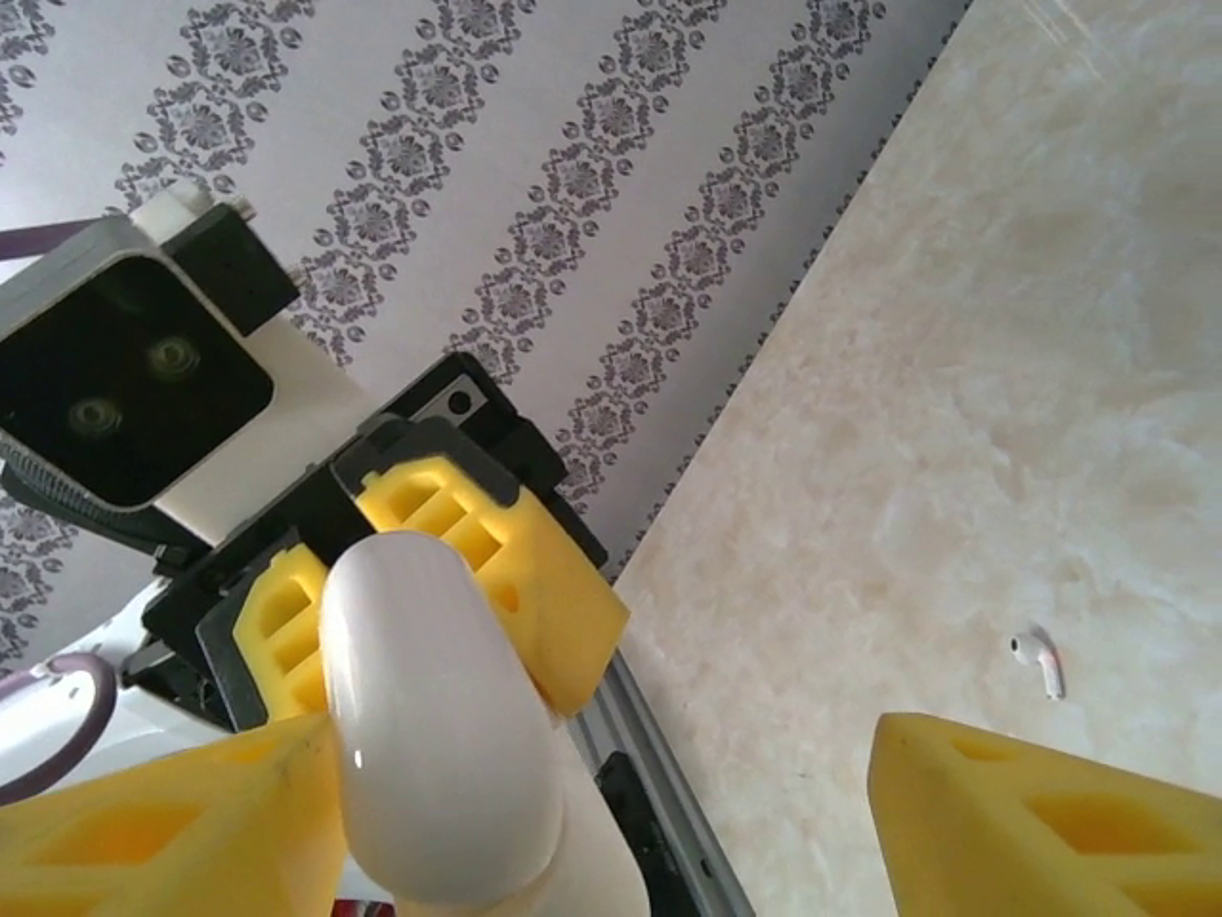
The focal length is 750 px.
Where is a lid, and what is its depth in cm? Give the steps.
Location: (445, 736)
Edges: (338, 734), (542, 702)
Span in pixels = √((542 - 338)² + (734 - 702)²) = 206 px
Physical span ≈ 2.4 cm
Distance = focal length · physical span / span in pixels = 750 · 2.4 / 206 = 8.7 cm
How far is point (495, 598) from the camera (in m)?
0.13
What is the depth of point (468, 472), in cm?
14.5
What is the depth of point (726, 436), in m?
0.67
